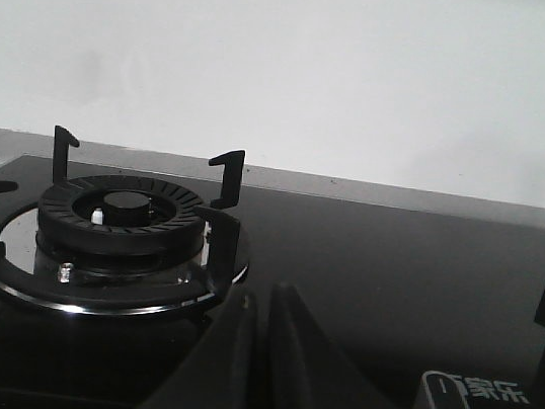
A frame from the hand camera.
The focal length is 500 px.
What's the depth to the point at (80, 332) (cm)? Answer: Depth: 25.7 cm.
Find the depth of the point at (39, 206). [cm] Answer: 31.0 cm, roughly.
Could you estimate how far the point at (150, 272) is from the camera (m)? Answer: Somewhere near 0.299 m.
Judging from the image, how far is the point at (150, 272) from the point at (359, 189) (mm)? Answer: My estimate is 331 mm.
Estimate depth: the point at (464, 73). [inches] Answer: 22.3 in or so.
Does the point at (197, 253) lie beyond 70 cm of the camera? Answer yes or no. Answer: No.
